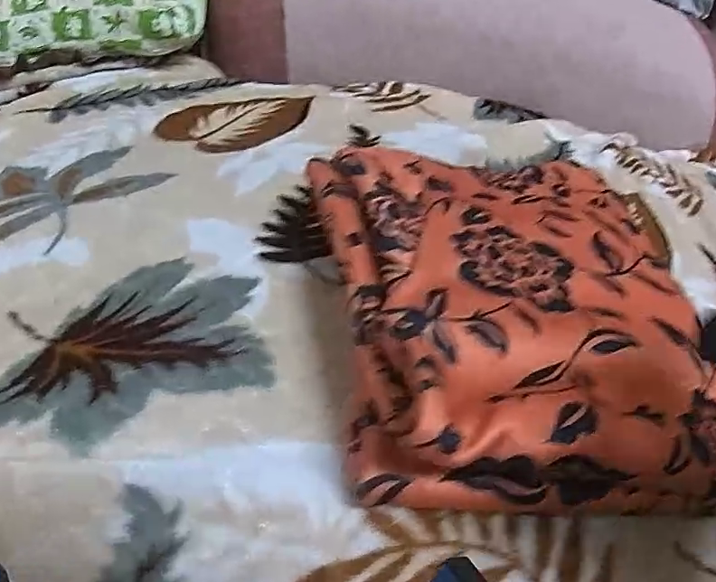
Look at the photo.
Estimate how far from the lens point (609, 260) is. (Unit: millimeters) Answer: 324 millimeters
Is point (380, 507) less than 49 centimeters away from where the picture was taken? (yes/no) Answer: yes
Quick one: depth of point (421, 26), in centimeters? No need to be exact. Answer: 61 centimeters
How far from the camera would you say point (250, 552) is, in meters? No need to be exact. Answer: 0.19 meters
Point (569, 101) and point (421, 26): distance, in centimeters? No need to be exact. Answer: 21 centimeters
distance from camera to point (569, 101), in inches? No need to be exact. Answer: 26 inches
